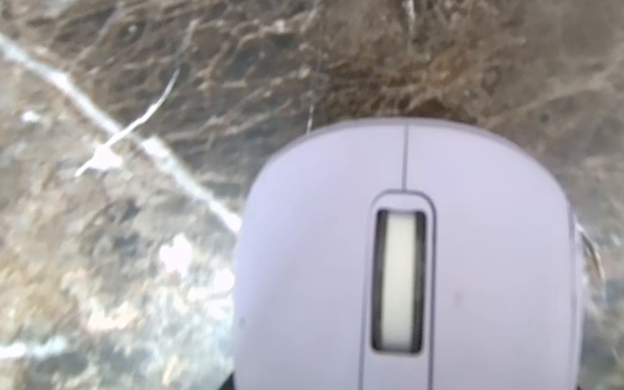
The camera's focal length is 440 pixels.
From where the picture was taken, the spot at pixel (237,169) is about 106 mm away.
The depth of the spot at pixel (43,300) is 132 mm.
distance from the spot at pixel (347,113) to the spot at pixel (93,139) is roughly 59 mm
